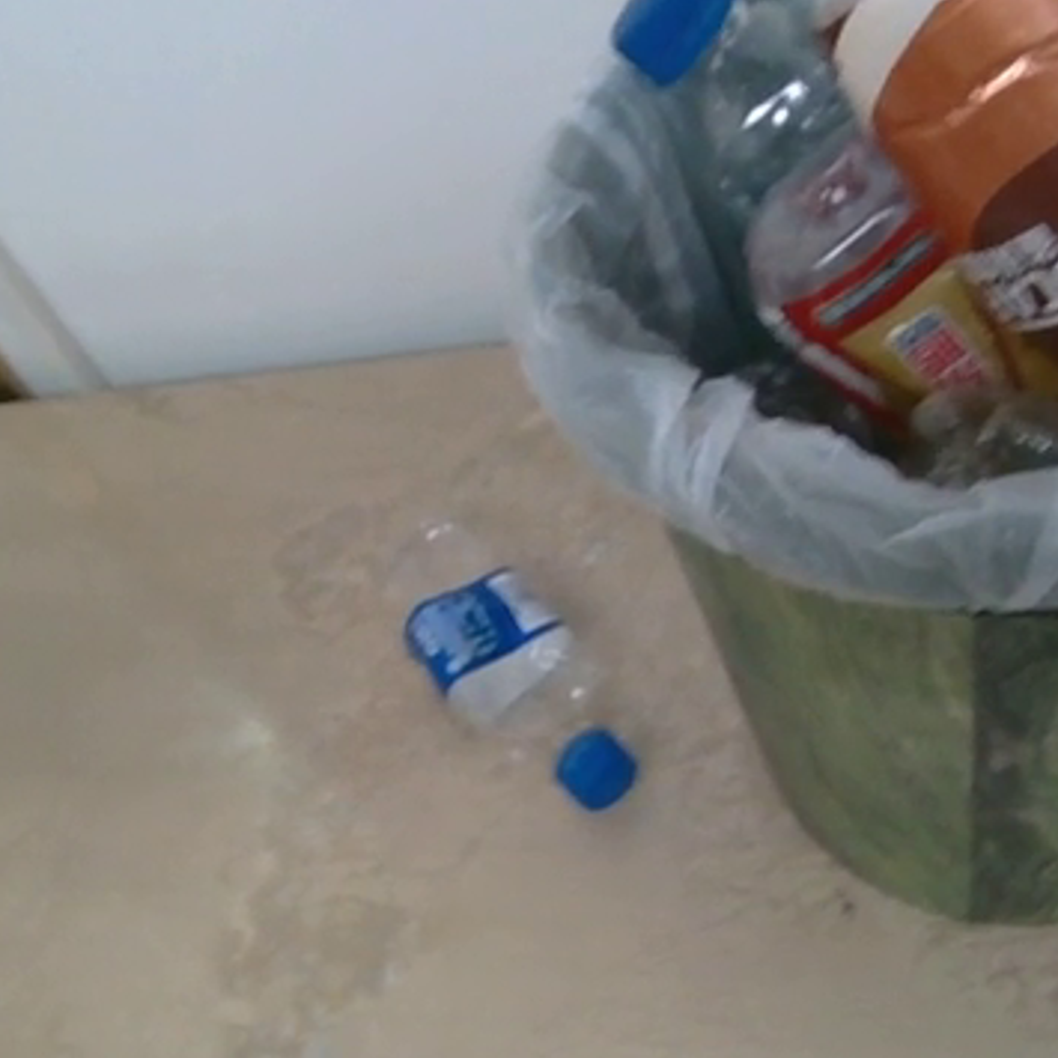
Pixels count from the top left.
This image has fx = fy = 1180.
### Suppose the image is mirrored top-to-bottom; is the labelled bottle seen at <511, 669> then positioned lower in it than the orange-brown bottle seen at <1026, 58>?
no

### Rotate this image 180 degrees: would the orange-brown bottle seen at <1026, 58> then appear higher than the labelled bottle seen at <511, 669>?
no

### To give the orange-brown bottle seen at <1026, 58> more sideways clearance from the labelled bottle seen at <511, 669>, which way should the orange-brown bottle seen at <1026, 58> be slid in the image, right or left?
right

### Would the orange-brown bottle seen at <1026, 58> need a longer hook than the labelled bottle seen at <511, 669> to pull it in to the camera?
no

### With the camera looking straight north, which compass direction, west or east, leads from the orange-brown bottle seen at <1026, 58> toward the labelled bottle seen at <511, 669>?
west

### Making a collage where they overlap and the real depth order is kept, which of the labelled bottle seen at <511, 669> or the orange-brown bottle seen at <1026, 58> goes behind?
the labelled bottle

